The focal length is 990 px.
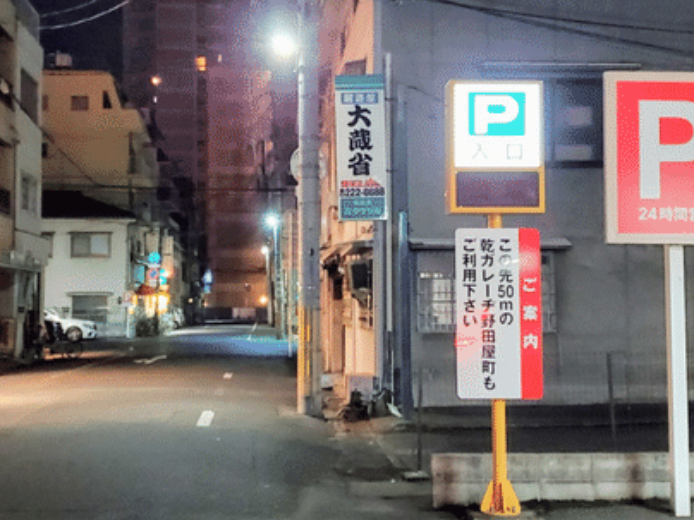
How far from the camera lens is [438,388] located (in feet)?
58.8

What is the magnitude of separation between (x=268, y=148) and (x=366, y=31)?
50672mm

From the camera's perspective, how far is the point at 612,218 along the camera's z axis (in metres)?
9.79

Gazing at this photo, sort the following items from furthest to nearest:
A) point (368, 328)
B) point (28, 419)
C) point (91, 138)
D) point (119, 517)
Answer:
point (91, 138)
point (368, 328)
point (28, 419)
point (119, 517)

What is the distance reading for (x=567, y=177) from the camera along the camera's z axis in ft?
60.1

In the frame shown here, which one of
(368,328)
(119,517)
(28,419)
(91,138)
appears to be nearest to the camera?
(119,517)

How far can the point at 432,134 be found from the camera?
18205 millimetres

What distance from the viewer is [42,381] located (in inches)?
968

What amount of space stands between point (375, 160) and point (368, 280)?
13.4 feet

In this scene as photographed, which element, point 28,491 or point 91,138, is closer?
point 28,491

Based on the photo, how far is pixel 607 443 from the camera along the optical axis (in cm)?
1410

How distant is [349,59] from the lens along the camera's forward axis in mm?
22054

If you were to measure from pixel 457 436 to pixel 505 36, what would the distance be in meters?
7.82

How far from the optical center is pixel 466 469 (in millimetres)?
10247

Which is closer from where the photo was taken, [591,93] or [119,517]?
[119,517]

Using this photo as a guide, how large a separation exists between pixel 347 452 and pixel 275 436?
61.4 inches

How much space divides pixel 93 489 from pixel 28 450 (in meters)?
2.86

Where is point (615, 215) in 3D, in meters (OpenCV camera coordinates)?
(2.66, -0.45, 9.79)

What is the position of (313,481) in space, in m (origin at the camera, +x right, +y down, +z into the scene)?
(-0.40, 2.61, 11.73)

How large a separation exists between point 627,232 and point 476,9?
953 cm

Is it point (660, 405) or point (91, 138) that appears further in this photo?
point (91, 138)

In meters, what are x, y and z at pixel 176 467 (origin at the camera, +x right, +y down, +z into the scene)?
(-2.08, 2.53, 12.09)

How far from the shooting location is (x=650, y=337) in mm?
18218
